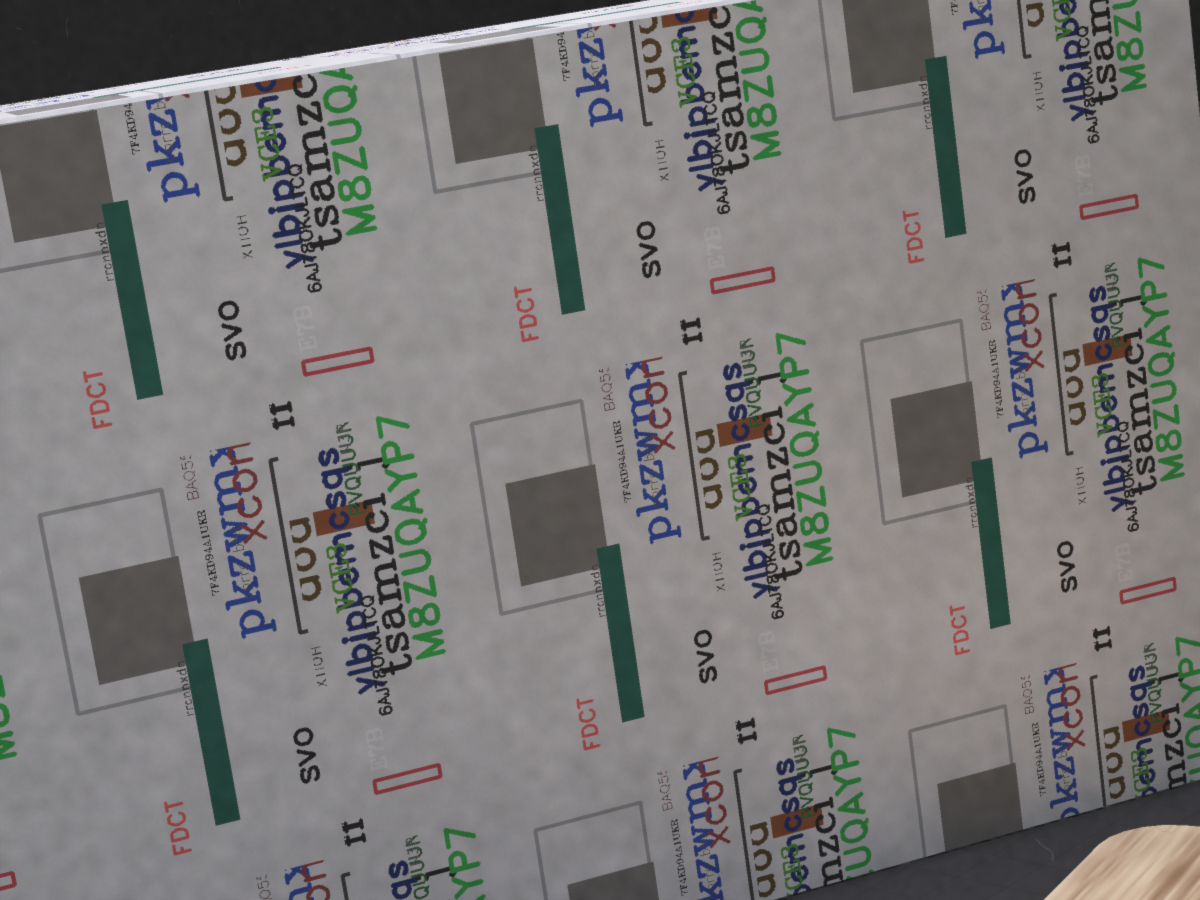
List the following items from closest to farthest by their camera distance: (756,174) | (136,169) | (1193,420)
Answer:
(136,169) → (756,174) → (1193,420)

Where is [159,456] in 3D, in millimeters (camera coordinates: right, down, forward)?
(-82, 1, 487)

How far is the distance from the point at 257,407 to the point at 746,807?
135mm

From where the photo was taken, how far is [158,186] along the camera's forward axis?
1.572ft

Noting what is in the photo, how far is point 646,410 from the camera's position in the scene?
519 millimetres

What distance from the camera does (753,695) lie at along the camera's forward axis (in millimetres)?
537

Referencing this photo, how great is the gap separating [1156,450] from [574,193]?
145mm

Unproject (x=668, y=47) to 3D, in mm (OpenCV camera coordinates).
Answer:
(13, -79, 509)

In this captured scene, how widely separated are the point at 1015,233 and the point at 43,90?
0.880ft

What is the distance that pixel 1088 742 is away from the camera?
0.567m

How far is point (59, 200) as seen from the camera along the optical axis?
474mm

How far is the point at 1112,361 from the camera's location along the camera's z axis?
55.4cm

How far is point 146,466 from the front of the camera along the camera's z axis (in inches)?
19.15

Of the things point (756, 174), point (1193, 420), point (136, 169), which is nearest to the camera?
point (136, 169)

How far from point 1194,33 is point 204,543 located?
0.654 m

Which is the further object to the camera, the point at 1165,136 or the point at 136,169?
the point at 1165,136

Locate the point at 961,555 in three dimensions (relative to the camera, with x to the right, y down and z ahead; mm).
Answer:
(76, 22, 549)

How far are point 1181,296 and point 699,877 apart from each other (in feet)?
0.528

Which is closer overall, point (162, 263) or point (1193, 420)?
point (162, 263)

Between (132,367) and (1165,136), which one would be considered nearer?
(132,367)

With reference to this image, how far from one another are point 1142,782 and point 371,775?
176 mm

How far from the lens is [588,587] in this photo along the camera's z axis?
0.521 metres

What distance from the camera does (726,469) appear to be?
20.75 inches
